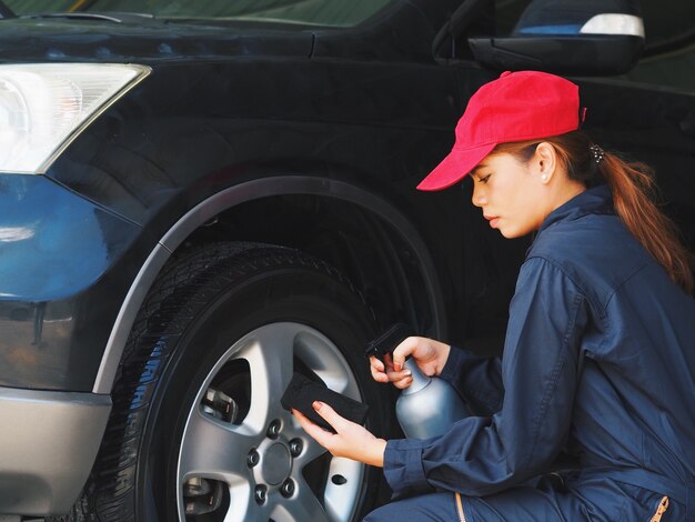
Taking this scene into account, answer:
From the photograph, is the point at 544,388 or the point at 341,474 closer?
the point at 544,388

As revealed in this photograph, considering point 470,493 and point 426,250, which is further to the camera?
point 426,250

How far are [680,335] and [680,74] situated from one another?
2137 millimetres

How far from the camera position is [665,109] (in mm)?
3264

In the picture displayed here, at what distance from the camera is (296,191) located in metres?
2.26

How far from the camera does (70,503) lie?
1.92 metres

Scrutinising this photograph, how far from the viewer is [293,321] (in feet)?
7.51

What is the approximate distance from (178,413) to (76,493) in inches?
9.3

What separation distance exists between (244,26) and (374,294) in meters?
0.75

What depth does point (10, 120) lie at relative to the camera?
1.96m

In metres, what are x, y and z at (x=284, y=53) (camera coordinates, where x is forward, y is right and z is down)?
(2.33, -0.13, -0.44)

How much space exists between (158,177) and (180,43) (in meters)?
0.34

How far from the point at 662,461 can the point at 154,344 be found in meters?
0.92

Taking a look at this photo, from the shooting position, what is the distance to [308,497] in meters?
2.32

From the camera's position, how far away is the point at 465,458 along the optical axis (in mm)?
1821

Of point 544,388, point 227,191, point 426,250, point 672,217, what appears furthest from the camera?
point 672,217

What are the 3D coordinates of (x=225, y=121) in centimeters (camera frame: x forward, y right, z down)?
(213, -24, -27)

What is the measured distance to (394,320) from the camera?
8.64 ft

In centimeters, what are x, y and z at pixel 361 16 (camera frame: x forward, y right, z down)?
(265, 3, -60)

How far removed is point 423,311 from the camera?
2.61 metres

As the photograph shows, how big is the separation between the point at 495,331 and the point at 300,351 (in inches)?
24.9

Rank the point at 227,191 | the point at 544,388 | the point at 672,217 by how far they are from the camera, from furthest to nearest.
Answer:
1. the point at 672,217
2. the point at 227,191
3. the point at 544,388
